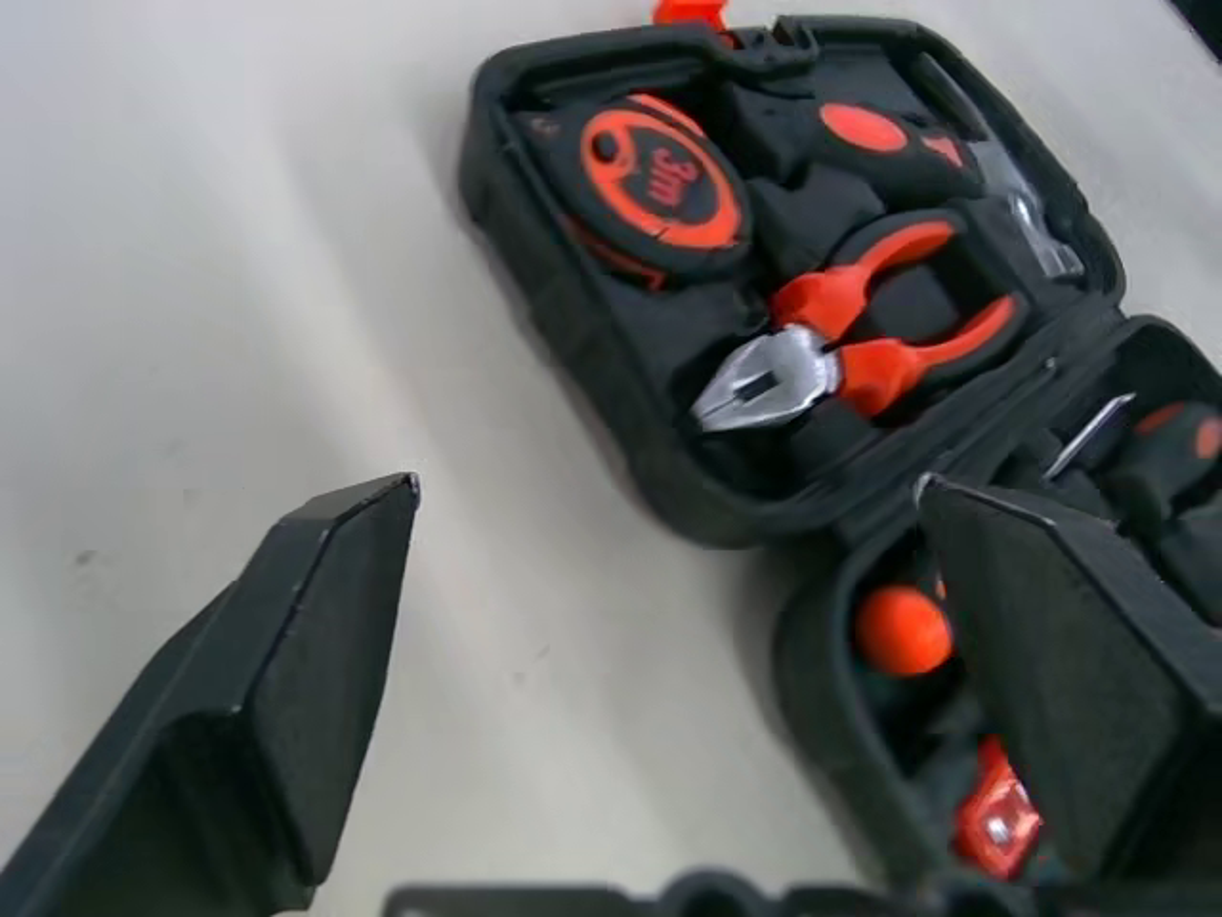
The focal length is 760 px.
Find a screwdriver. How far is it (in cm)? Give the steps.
Position in the image: (1173, 447)
Endpoints: (1133, 434), (1192, 485)
Apparent span = sqrt((1192 - 1133)^2 + (485 - 434)^2) = 78 px
Real span: about 2.4 cm
Distance from the camera = focal length * real span / apparent span = 760 * 2.4 / 78 = 23.4 cm
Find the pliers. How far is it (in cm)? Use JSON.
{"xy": [787, 371], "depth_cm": 18.7}
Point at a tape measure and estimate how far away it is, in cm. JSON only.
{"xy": [652, 195], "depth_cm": 19.1}
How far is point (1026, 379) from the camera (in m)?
0.231
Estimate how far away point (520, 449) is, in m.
0.177
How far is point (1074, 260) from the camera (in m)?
0.276
